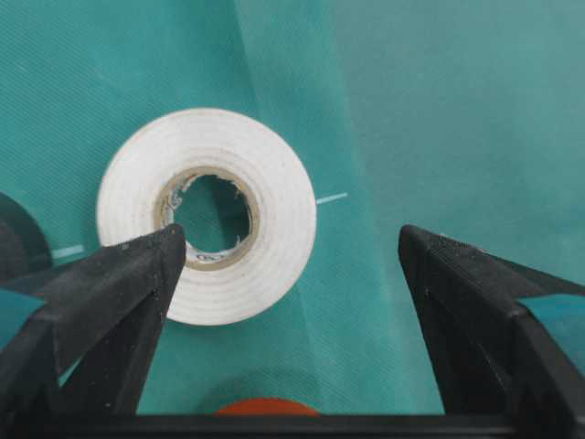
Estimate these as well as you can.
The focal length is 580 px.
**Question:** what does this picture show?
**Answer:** it shows a roll of white tape lying on a teal cloth, with two dark gripper fingers reaching in from the bottom corners.

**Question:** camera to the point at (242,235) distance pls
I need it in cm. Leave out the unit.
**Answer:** 22.2

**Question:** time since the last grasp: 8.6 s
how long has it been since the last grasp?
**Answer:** it's been 8.6 s since the last grasp.

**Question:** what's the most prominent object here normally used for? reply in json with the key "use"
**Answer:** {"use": "sticking or wrapping things together"}

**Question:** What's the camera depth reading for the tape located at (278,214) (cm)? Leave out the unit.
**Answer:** 20.2

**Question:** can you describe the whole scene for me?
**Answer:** a white roll of tape sits on a teal fabric surface, seen from above, with two black gripper fingers coming in from the lower corners. part of a dark round object shows at the left edge, and something orange-red pokes in at the bottom.

